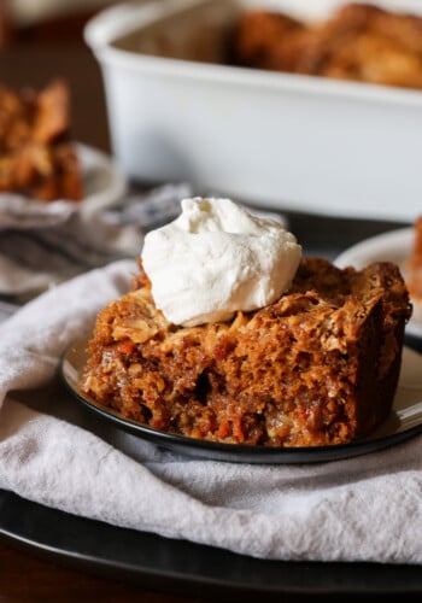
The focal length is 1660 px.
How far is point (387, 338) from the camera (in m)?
0.506
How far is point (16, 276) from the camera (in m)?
0.657
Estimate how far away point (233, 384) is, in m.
0.492
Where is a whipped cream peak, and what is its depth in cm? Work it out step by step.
Position in the image: (217, 262)
Edges: (146, 273), (300, 250)
Span in the image = sqrt((300 - 146)**2 + (273 - 250)**2) = 156 px
Real span ~ 4.7 cm
Distance = focal length * real span / span in the image = 1660 * 4.7 / 156 = 50.0 cm
